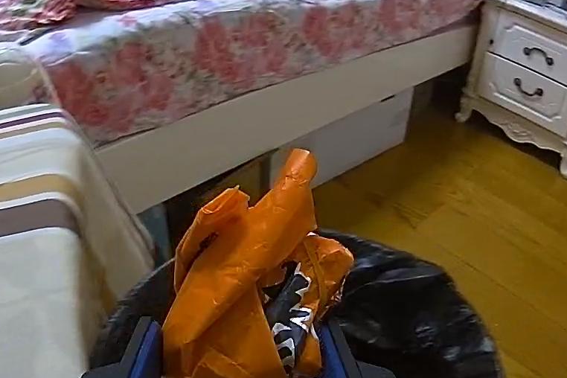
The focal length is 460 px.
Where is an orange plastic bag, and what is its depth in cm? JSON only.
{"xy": [257, 282], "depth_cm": 10.7}
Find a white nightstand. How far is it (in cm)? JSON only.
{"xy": [537, 74], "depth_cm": 132.2}
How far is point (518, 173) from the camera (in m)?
1.414
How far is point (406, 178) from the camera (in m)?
1.376
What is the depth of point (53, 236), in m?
0.259
